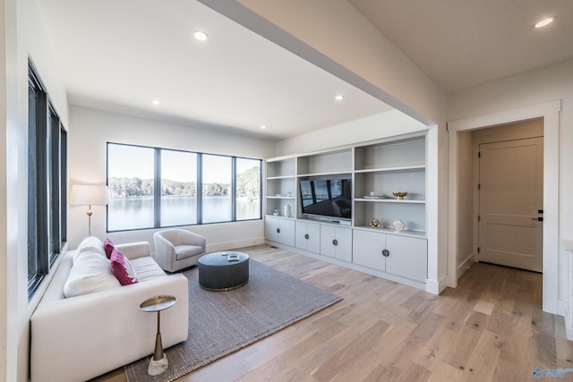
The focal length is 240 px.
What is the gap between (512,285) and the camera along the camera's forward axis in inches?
132

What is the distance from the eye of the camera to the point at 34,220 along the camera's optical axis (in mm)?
1865

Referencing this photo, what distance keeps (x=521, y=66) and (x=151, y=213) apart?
5.80 m

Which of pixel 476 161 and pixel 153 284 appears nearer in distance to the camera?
pixel 153 284

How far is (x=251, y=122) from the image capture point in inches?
180

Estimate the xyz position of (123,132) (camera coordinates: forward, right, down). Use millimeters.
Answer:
(4188, -2875, -1024)

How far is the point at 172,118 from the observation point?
4.37m

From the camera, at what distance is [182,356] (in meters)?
1.96

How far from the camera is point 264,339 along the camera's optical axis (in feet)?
7.19

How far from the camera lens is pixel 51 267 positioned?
7.49ft

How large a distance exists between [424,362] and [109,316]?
2.44 metres

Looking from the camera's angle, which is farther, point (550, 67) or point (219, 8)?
point (550, 67)

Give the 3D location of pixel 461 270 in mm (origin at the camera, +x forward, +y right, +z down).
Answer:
(3832, 2818, 1283)

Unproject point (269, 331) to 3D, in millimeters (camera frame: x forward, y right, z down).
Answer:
(2293, -160, 1354)

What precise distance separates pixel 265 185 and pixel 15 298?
514 centimetres

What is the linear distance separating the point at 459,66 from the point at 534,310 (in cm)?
285

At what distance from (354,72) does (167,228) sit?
4401 mm

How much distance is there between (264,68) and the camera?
101 inches

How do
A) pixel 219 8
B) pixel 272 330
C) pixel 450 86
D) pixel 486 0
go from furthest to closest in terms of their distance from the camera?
pixel 450 86, pixel 272 330, pixel 486 0, pixel 219 8

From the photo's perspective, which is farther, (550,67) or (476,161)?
(476,161)

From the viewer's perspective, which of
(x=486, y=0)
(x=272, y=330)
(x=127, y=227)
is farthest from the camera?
(x=127, y=227)

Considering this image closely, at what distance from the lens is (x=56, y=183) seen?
2605 millimetres

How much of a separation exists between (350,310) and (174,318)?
183cm
